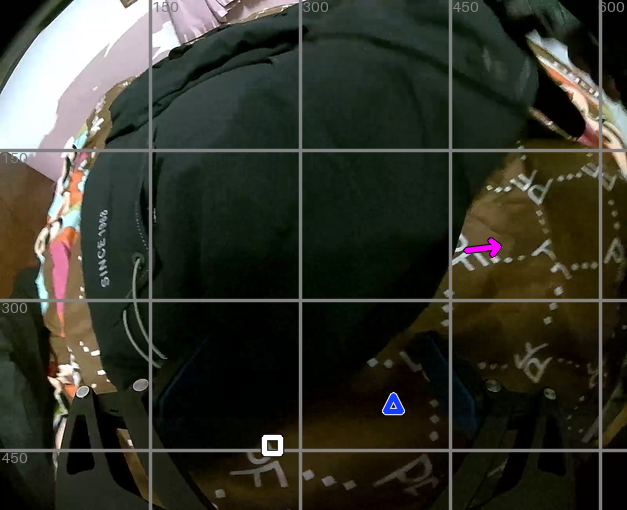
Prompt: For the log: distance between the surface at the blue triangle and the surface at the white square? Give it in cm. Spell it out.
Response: Six centimetres.

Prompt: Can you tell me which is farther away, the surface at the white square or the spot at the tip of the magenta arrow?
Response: The spot at the tip of the magenta arrow.

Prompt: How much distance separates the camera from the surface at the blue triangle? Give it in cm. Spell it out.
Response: Ten centimetres.

